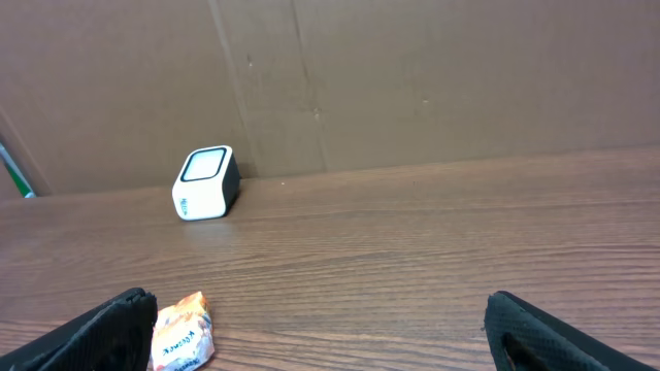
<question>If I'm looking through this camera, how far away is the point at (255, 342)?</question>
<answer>12.4 in</answer>
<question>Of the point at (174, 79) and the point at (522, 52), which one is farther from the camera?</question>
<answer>the point at (174, 79)</answer>
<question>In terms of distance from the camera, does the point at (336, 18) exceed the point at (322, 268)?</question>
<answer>yes</answer>
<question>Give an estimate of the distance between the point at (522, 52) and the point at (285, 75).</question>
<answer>15.0 in</answer>
